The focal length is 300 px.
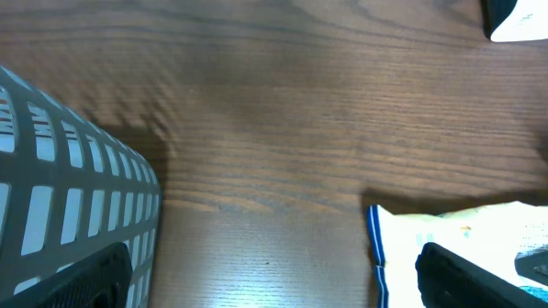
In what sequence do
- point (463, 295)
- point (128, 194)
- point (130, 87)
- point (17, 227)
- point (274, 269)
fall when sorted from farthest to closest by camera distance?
point (130, 87), point (274, 269), point (128, 194), point (17, 227), point (463, 295)

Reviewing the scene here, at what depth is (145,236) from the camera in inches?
10.35

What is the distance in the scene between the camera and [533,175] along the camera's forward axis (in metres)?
0.334

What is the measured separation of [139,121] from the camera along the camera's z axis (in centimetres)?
33.9

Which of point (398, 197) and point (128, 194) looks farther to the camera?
point (398, 197)

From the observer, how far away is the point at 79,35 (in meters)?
0.354

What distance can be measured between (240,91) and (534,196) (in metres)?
0.351

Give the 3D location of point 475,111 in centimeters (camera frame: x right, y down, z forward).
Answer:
(23.4, -4.9, 34.5)

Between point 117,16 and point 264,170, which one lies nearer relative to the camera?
point 264,170

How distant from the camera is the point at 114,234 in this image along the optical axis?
0.191 metres

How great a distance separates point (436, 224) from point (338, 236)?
105 millimetres

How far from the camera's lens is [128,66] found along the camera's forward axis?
13.73 inches

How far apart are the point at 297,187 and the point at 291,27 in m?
0.191

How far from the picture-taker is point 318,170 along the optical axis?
332mm

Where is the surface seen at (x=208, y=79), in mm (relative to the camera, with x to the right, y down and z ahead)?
(-76, -87, 347)

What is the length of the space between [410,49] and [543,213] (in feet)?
0.769

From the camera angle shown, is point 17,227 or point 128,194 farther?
point 128,194

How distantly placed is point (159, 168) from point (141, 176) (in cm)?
8.4

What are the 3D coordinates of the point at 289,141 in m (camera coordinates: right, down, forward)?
(0.017, -0.014, 0.337)

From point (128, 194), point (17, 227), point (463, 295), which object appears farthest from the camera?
point (128, 194)

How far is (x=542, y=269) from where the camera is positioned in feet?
0.957

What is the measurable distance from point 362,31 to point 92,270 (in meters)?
0.366

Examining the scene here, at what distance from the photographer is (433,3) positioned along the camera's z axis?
365 millimetres
